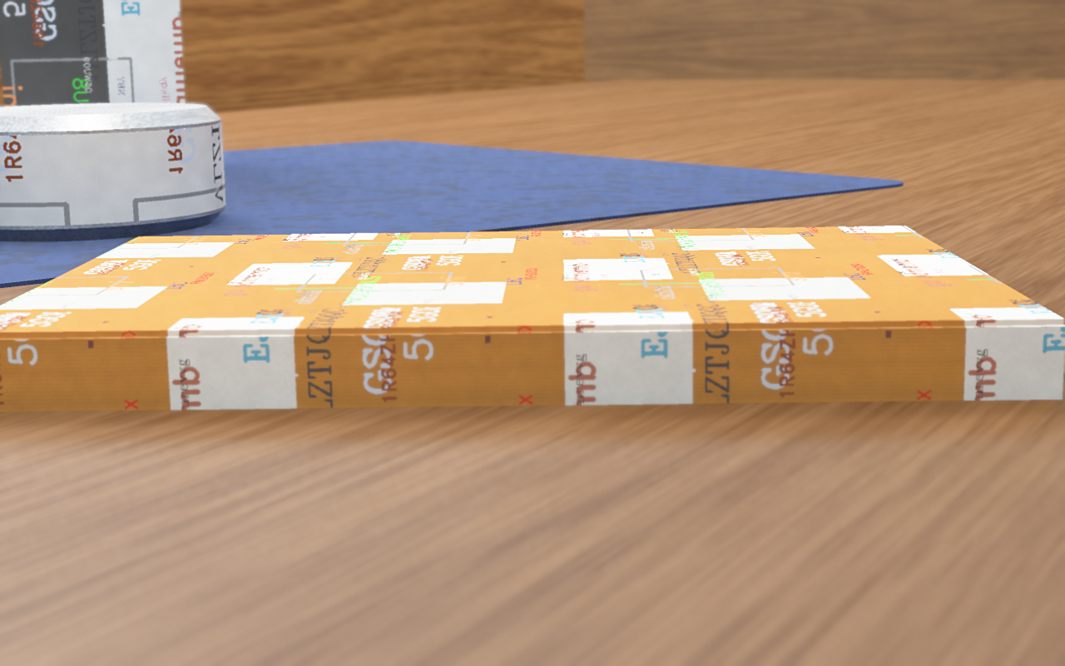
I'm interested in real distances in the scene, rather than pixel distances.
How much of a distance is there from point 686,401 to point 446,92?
4.348 ft

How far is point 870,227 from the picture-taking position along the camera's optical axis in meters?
0.366

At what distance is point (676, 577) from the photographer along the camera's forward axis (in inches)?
6.88

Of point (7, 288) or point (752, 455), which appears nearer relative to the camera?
point (752, 455)

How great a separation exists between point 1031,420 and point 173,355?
0.429ft

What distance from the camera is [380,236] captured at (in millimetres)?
364

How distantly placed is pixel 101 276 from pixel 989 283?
16.5 cm

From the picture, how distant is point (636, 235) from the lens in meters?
0.360

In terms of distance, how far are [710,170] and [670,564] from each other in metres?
0.478

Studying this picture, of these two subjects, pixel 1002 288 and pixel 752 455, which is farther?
pixel 1002 288

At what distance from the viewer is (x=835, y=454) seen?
223 mm

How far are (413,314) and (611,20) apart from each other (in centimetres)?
368.4

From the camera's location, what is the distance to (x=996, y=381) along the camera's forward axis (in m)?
0.253

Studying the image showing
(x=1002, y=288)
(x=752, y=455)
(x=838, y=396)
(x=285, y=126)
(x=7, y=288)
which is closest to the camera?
(x=752, y=455)

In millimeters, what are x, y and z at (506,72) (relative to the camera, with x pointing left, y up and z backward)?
(27, 263, -1649)

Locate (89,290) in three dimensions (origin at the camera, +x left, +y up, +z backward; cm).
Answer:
(8.0, 0.8, -29.4)

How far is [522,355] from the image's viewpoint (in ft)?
0.830

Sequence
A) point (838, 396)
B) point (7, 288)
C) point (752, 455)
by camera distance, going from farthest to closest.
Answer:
point (7, 288), point (838, 396), point (752, 455)

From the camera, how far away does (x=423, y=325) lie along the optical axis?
0.835 ft

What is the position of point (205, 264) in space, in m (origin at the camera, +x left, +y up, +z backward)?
(0.066, 0.014, -0.326)

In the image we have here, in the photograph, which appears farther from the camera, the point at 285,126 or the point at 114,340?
the point at 285,126

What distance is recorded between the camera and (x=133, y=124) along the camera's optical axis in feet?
1.495

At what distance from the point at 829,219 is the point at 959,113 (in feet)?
1.876
